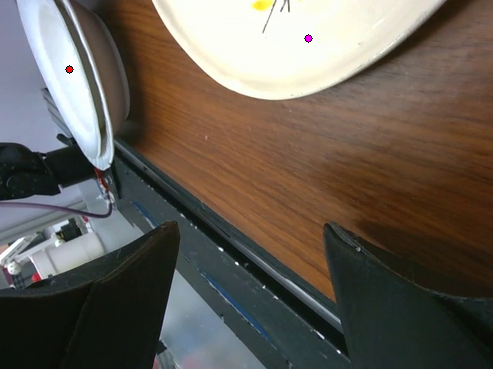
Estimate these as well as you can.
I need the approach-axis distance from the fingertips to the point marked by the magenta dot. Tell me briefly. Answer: 4.3 centimeters from the fingertips.
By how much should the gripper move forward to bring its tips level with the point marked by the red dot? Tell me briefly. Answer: Still 23.1 centimeters.
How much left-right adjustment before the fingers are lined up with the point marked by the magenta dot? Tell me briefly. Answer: About 2.4 centimeters to the right, I think.
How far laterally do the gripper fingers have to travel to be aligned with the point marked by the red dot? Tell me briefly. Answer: 20.0 centimeters to the left.
